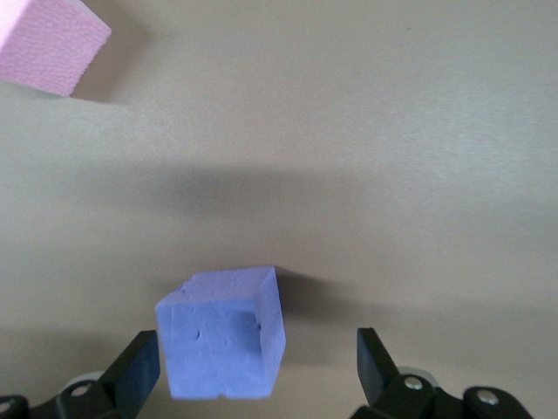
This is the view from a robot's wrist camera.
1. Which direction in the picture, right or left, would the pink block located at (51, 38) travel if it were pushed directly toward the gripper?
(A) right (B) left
A
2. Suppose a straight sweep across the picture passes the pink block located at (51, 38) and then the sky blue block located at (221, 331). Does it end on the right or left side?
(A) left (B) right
B
